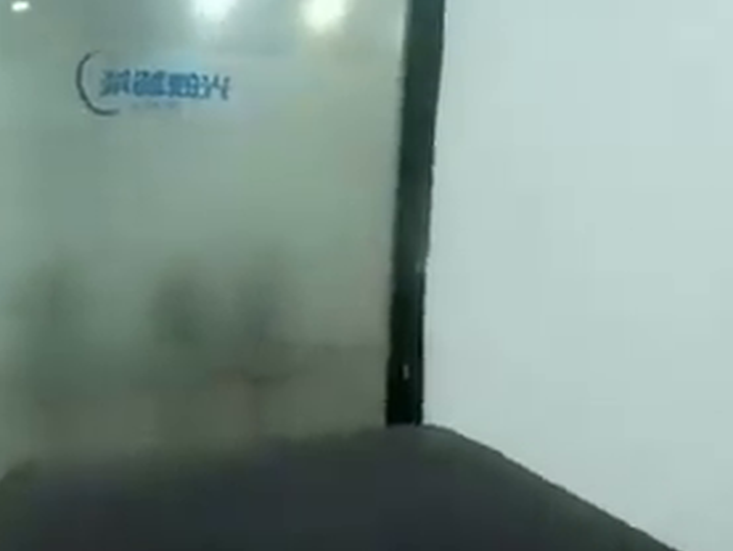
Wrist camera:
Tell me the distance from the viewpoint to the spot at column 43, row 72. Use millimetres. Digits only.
699

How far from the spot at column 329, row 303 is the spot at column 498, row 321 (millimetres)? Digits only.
288

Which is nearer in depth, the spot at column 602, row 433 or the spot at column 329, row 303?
spot at column 602, row 433

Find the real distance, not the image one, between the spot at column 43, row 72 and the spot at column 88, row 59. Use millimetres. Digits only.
72

